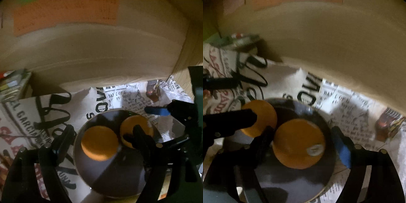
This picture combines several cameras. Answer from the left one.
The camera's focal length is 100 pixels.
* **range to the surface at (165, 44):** 217mm
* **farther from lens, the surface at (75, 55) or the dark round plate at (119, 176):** The surface at (75, 55)
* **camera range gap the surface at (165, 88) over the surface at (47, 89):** 157mm
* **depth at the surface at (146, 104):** 288mm
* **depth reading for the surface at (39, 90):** 197mm
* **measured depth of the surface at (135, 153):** 171mm
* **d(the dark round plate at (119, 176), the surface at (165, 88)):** 393mm
